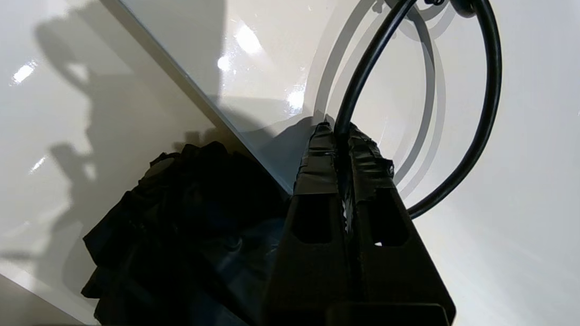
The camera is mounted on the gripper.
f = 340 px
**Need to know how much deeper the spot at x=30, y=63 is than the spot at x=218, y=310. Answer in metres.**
approx. 0.034 m

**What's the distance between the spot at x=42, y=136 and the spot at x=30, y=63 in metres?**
approx. 0.044 m

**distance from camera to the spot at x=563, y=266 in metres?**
approx. 0.225 m

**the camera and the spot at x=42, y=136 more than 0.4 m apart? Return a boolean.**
false

